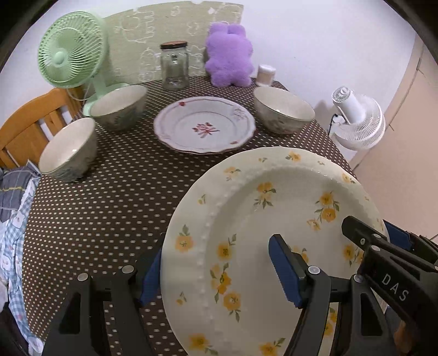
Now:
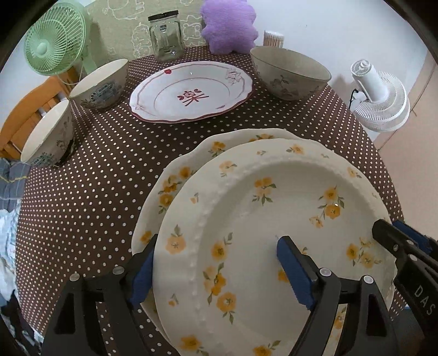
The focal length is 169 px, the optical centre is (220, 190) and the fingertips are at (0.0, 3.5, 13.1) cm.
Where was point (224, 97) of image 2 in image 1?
[233, 132]
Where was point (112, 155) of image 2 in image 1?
[141, 176]
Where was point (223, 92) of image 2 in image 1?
[231, 128]
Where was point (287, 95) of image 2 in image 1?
[280, 131]
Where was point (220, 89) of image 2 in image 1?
[228, 125]
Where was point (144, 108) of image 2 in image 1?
[170, 138]
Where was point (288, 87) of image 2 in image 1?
[282, 126]
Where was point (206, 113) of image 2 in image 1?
[225, 148]
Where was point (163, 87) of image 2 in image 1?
[179, 118]
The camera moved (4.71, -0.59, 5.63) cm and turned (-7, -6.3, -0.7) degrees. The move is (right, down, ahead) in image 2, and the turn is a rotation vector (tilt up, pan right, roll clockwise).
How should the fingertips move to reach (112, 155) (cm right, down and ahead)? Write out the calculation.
In image 1: (141, 176)
Lens distortion: too large to triangulate
Depth by eye ≈ 18.3 cm
Right of the camera ≈ -13.9 cm
Down from the camera ≈ -4.5 cm
From the fingertips = (right, down, depth) − fingertips = (-13.9, -4.5, 18.3) − (0.0, 3.5, 13.1) = (-13.9, -8.0, 5.2) cm
Between the fingers? no
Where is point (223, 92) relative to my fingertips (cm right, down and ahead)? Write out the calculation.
In image 1: (231, 128)
Lens distortion: significant, but it mostly cancels in the depth
With the camera's turn undone = (231, 128) rotated by (7, 6.3, 0.7) degrees = (252, 103)
Shift in x = 252 − 223 = 29 px
Pixels from centre = 252 − 220 = 32 px
Depth = (focal length × move right − pixels from centre × move ahead) / shift = (169 × 4.71 − 32 × 5.63) / 29 = (795.99 − 180.16) / 29 = 615.83 / 29 = 21.2 cm
Right of the camera ≈ 0.4 cm
Down from the camera ≈ -13.9 cm
From the fingertips = (right, down, depth) − fingertips = (0.4, -13.9, 21.2) − (0.0, 3.5, 13.1) = (0.4, -17.4, 8.1) cm
Between the fingers? no
